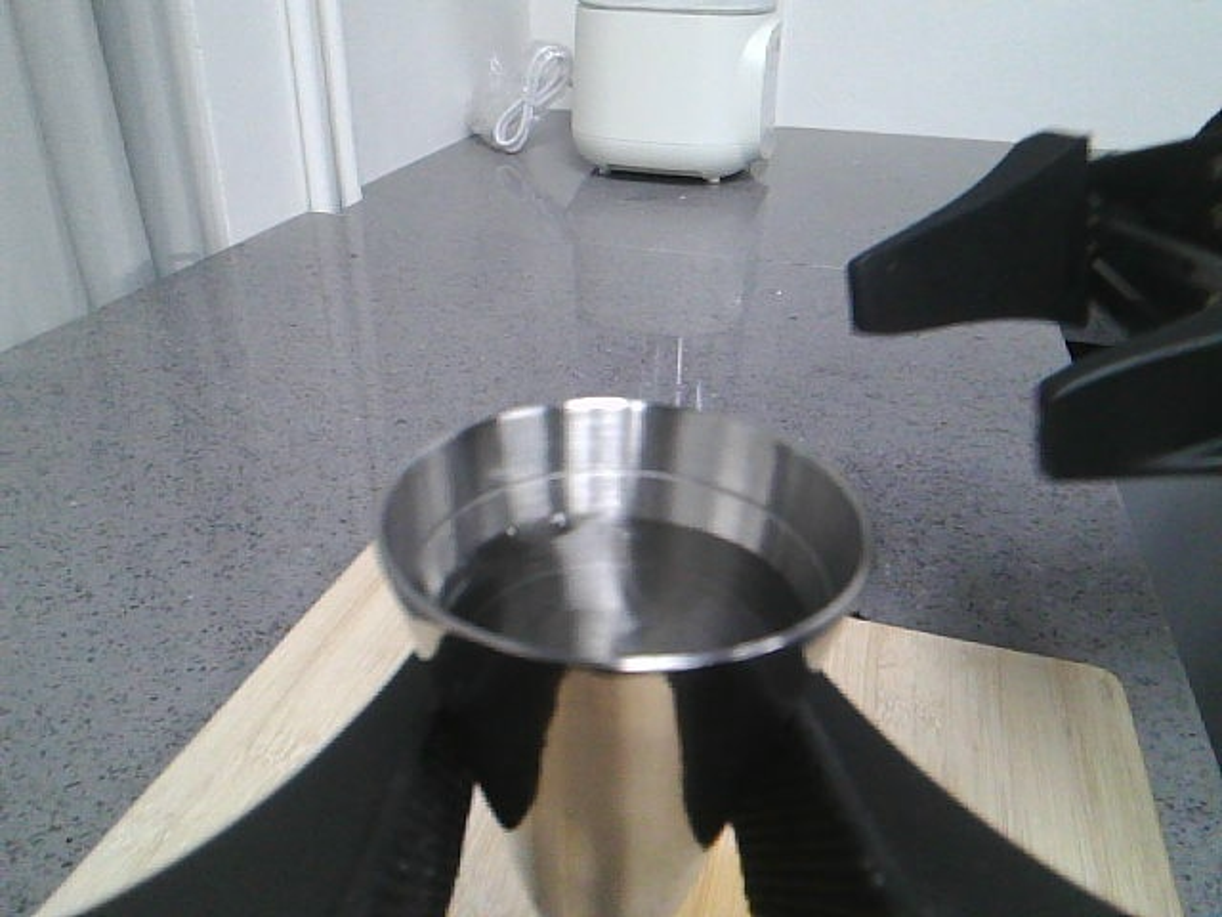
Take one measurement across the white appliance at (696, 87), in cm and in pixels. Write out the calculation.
True span ≈ 21.0 cm
Endpoints: (573, 80), (773, 92)
Span in pixels = √((773 − 573)² + (92 − 80)²) = 200 px
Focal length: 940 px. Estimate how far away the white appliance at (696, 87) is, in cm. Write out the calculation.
Distance = focal length × true span ÷ span in pixels = 940 × 21.0 ÷ 200 = 98.7 cm
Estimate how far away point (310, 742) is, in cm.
28.6
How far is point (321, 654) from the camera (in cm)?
32.0
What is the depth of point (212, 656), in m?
0.340
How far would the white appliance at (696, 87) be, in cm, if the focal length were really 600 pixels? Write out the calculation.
Distance = focal length × true span ÷ span in pixels = 600 × 21.0 ÷ 200 = 63.0 cm
